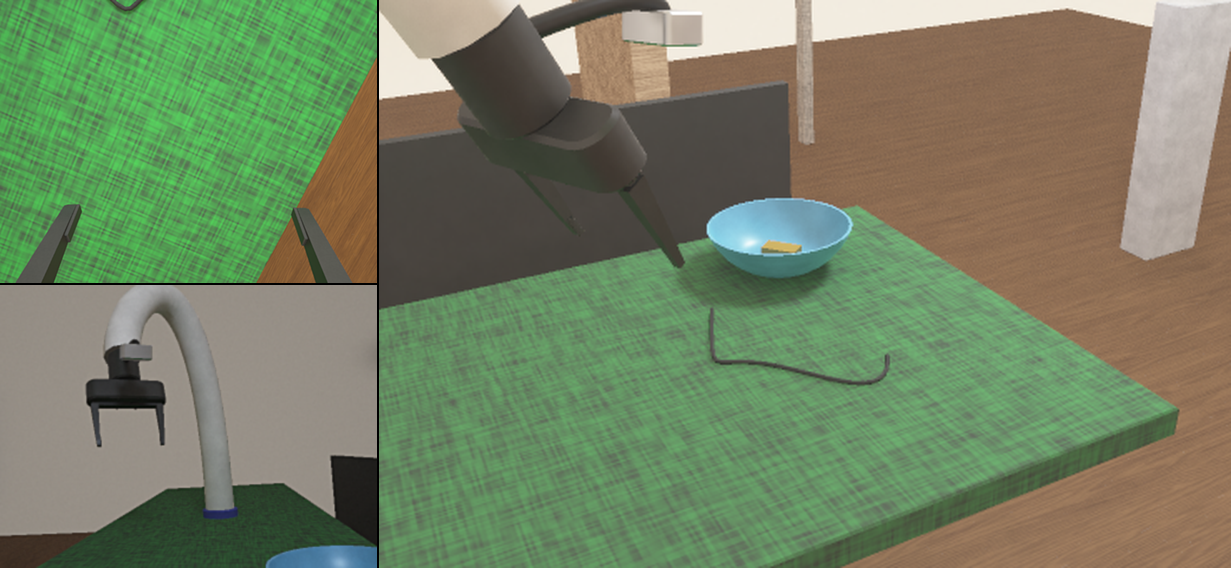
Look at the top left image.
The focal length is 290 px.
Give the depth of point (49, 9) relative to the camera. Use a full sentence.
The camera sees point (49, 9) at a depth of 29.7 cm.
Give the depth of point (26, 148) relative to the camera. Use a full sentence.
The camera sees point (26, 148) at a depth of 31.9 cm.
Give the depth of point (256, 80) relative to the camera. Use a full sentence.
The camera sees point (256, 80) at a depth of 31.5 cm.
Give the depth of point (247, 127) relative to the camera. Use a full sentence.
The camera sees point (247, 127) at a depth of 32.3 cm.
